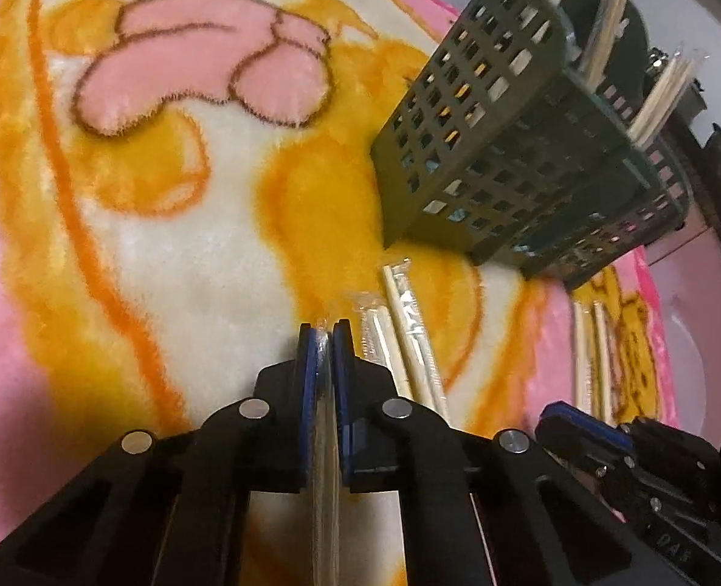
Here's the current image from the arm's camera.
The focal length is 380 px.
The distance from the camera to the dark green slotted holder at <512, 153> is 127mm.
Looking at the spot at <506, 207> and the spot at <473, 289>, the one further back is the spot at <473, 289>.
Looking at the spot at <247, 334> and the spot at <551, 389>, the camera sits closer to the spot at <247, 334>.
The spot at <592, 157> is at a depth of 128mm.
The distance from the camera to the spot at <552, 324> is 222mm.
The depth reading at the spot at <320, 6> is 240mm.
